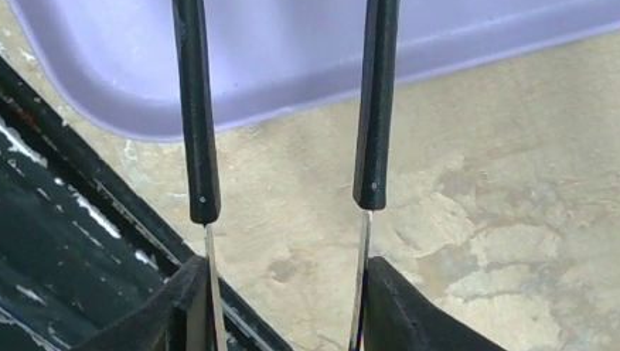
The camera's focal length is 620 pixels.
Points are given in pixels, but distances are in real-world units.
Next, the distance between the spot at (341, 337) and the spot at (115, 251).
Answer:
11.8 centimeters
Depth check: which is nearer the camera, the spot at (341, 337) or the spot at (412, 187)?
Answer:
the spot at (412, 187)
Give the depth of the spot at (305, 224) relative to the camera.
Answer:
25.0 centimeters
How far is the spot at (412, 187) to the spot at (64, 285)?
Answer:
14.6 centimeters
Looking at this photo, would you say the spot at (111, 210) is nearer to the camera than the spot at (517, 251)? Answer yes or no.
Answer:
yes
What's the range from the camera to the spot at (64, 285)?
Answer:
24.4 centimeters
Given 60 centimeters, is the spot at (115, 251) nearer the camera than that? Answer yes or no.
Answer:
yes
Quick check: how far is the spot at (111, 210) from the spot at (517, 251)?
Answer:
17.5 centimeters
